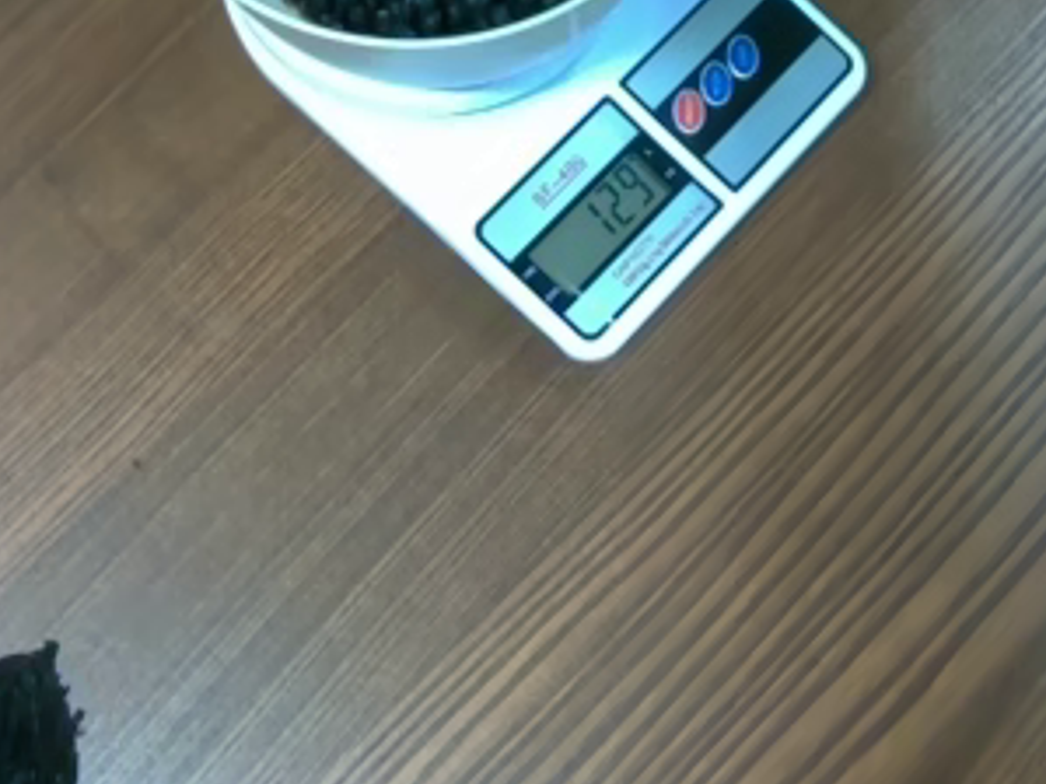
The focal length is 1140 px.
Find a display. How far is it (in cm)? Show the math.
Position in the image: (603, 218)
Endpoints: (549, 275), (653, 166)
Apparent size = sqrt((653 - 549)**2 + (275 - 166)**2) = 151 px
True size ~ 5.2 cm
Depth = focal length * true size / apparent size = 1140 * 5.2 / 151 = 39.3 cm
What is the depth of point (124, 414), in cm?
37.7
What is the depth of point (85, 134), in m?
0.399
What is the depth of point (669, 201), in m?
0.386
